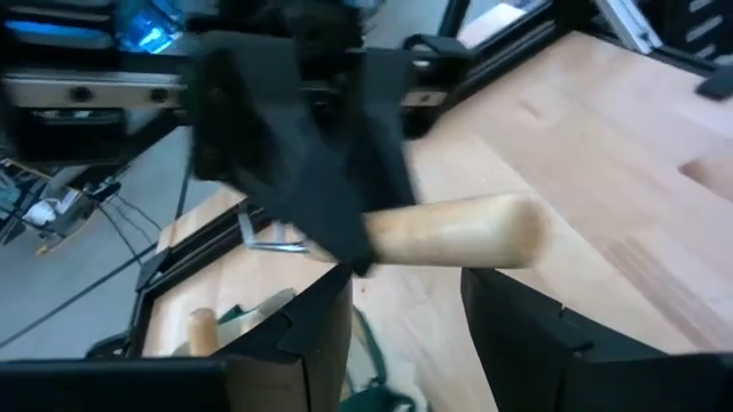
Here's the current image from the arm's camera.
Grasp planning: width of the wooden tool handle near (482, 232), in cm? Reply in plain English.
Answer:
Looks like 1.4 centimetres.
